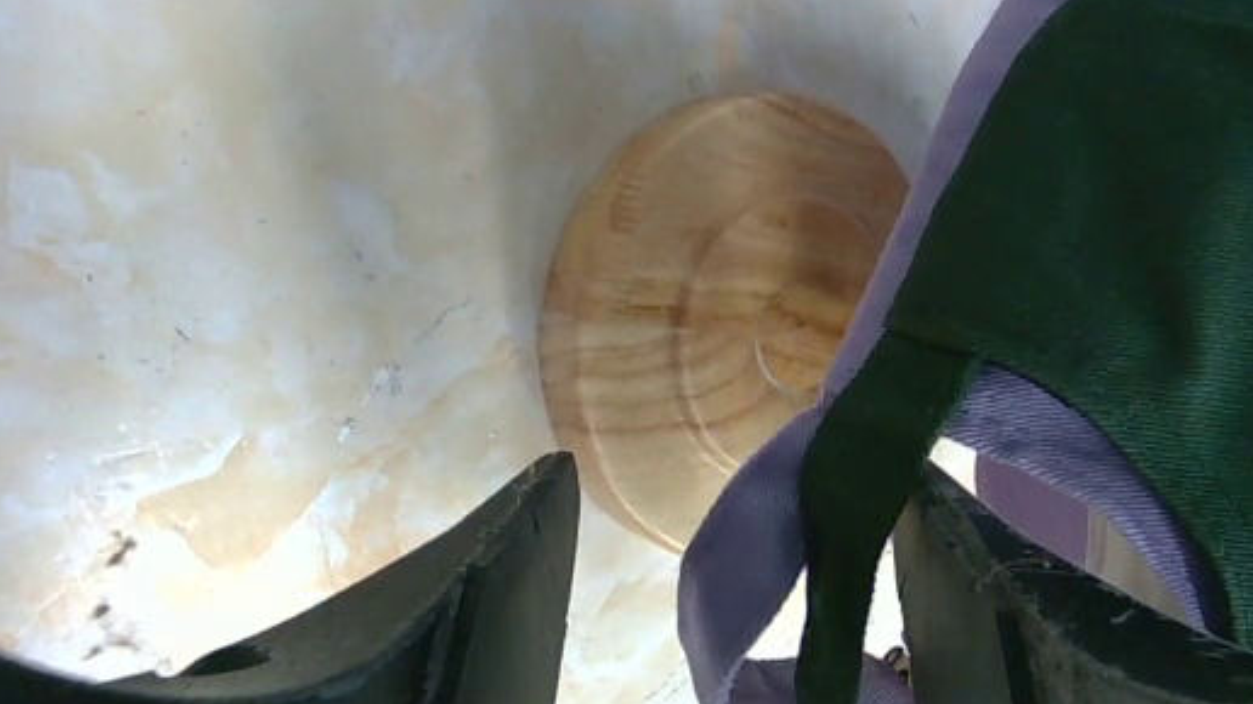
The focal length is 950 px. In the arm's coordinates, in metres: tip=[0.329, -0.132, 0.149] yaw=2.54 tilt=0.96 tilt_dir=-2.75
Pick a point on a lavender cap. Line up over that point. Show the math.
Lavender cap: at (756, 518)
Going straight down, the gripper lands at: (737, 482)
Gap right in the picture ≈ -0.001 m
Gap up in the picture ≈ -0.004 m
Picture right, in the arm's axes = (cos(yaw), sin(yaw)) = (cos(2.54), sin(2.54)) = (-0.824, 0.566)
Picture up, in the arm's axes = (-sin(yaw), cos(yaw)) = (-0.566, -0.824)
Move = gap right × picture right + gap up × picture up = -0.001 × (-0.824, 0.566) + (-0.004) × (-0.566, -0.824) = (0.003, 0.003) m
Goal = tip + move = (0.329, -0.132) + (0.003, 0.003) = (0.332, -0.129) m
Distance to move = √(0.003² + 0.003²) = 0.004 m
Lined up before the move (within 0.02 m)? 0.004 < 0.02, so yes
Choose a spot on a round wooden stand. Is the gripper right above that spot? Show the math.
Round wooden stand: at (707, 348)
Going straight down, the gripper lands at: (737, 482)
Gap right in the picture ≈ 0.072 m (measured parallel to the ground, though from here the point appears left of the landing spot)
Gap up in the picture ≈ 0.008 m
Picture right, in the arm's axes = (cos(yaw), sin(yaw)) = (cos(2.54), sin(2.54)) = (-0.824, 0.566)
Picture up, in the arm's axes = (-sin(yaw), cos(yaw)) = (-0.566, -0.824)
Move = gap right × picture right + gap up × picture up = 0.072 × (-0.824, 0.566) + 0.008 × (-0.566, -0.824) = (-0.064, 0.034) m
Goal = tip + move = (0.329, -0.132) + (-0.064, 0.034) = (0.265, -0.098) m
Distance to move = √((-0.064)² + 0.034²) = 0.072 m
Lined up (within 0.02 m)? 0.072 ≥ 0.02, so no
